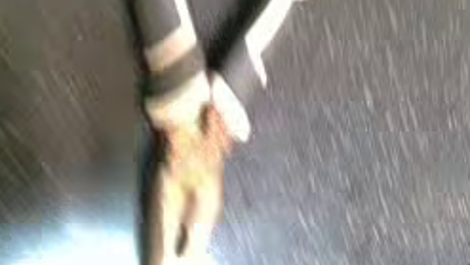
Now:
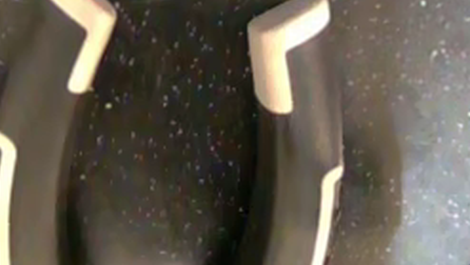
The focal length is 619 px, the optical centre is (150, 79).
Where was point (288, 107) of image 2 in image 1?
out of view
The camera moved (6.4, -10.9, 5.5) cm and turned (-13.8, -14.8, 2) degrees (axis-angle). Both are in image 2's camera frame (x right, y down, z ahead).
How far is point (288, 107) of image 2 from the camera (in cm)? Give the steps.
In image 1: out of view, so can't triangulate
Depth by eye ≈ 9.3 cm
